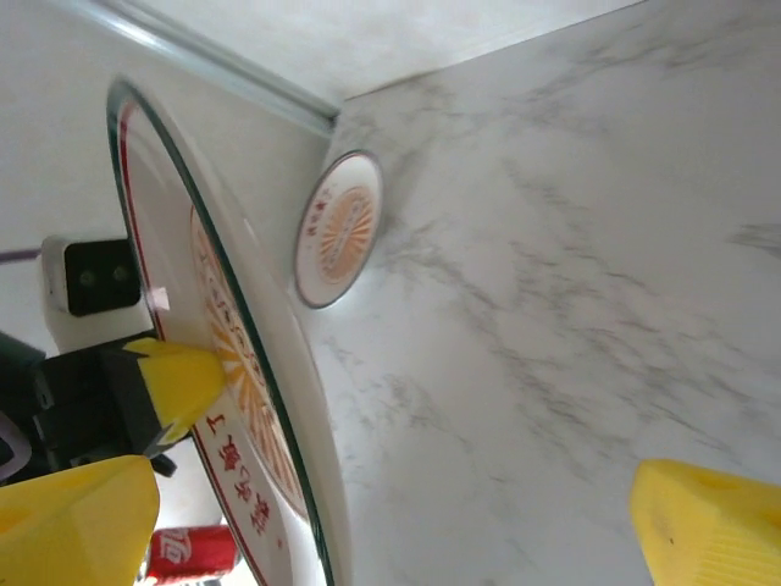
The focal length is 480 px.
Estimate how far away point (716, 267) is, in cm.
26.3
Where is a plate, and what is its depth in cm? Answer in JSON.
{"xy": [339, 220], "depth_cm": 61.2}
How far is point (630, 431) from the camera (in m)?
0.280
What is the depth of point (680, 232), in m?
0.283
